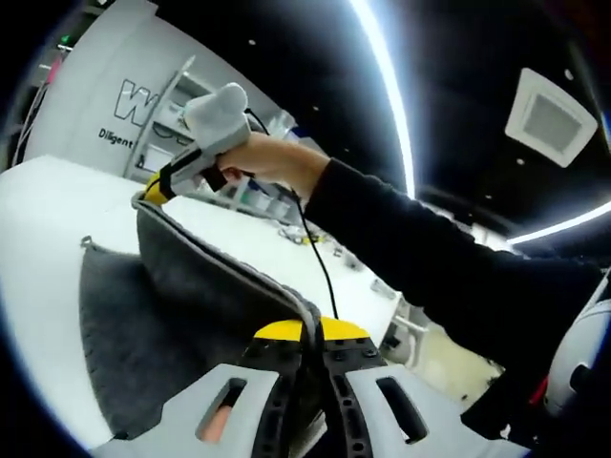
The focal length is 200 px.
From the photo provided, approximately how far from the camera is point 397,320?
73.6 centimetres

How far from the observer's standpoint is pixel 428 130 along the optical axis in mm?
2511

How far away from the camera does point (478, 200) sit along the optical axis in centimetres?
349.2

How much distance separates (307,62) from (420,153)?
2.551 metres

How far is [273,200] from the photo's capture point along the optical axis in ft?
11.311

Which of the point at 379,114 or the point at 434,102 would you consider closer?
the point at 434,102

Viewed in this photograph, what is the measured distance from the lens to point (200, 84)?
154.0 centimetres

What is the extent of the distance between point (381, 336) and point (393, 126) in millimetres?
3394

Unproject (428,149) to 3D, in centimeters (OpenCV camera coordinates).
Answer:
(211.6, -141.7, 297.2)

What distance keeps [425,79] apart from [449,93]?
337 millimetres

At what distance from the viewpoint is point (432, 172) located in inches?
142.89

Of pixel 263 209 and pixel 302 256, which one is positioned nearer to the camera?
pixel 302 256

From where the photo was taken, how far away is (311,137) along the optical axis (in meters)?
4.297

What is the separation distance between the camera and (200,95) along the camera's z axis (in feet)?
5.982

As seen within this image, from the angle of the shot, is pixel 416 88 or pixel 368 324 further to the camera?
pixel 416 88

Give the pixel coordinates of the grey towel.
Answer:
[181,286]

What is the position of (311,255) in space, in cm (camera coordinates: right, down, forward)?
(1.1, 13.1, 100.1)

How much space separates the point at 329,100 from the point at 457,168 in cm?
267.0
